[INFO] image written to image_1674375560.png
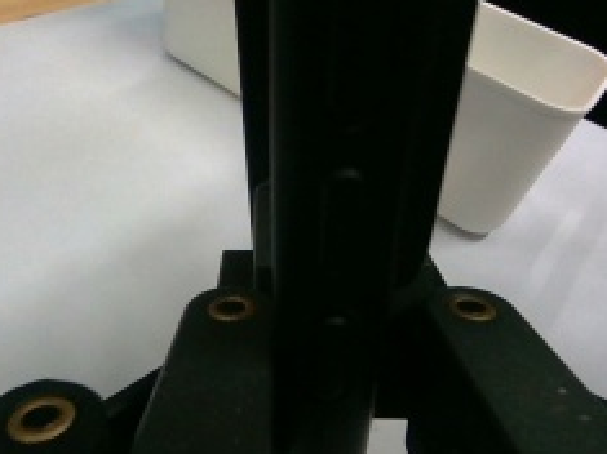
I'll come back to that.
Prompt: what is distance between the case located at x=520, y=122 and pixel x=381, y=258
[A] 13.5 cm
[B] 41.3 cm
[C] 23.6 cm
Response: C

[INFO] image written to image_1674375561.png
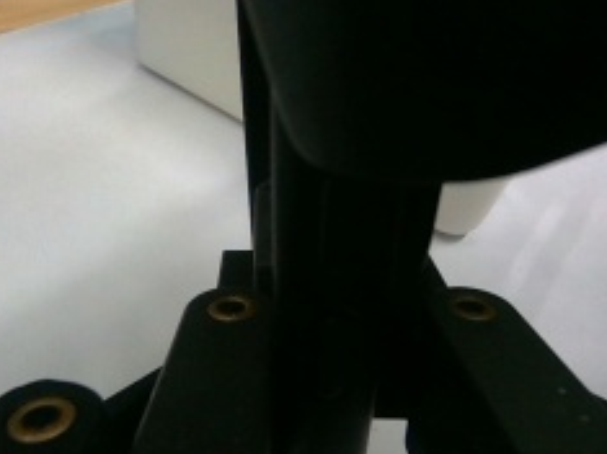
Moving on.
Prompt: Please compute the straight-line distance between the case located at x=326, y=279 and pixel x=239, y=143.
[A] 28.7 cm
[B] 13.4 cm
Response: A

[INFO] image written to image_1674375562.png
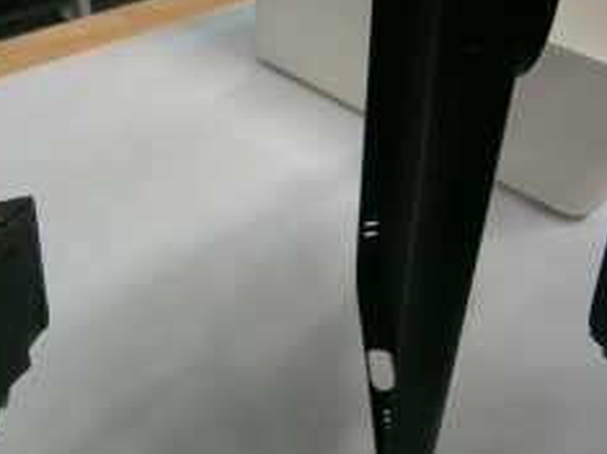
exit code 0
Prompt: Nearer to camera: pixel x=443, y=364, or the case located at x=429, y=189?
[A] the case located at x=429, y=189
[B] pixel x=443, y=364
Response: A

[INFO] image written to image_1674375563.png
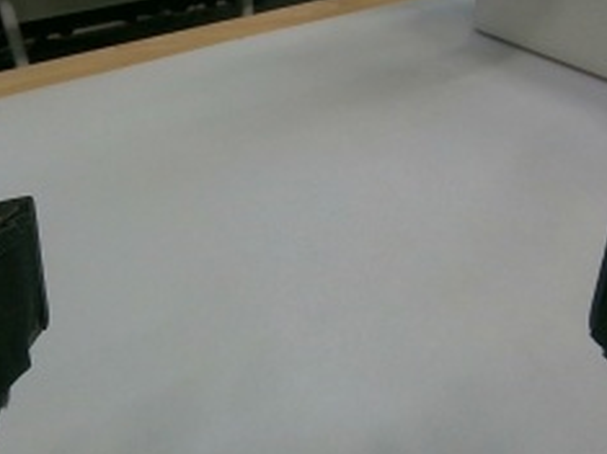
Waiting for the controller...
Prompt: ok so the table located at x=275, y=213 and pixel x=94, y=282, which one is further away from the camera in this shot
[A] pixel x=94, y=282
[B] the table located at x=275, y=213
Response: B

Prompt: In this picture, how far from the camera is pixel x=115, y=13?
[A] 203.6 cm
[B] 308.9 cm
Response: A

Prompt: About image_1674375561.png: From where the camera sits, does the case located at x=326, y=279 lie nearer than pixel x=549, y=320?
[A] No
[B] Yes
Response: B

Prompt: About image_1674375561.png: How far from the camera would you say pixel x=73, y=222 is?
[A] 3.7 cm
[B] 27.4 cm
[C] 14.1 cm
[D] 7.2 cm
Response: B

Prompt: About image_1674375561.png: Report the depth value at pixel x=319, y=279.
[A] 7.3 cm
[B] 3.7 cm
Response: A

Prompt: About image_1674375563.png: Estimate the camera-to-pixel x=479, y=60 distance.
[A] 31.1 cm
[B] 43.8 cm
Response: B

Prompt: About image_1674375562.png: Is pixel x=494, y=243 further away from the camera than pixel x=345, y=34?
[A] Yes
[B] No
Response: B

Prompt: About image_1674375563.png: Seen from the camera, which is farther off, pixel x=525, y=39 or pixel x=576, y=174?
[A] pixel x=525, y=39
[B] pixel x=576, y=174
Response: A

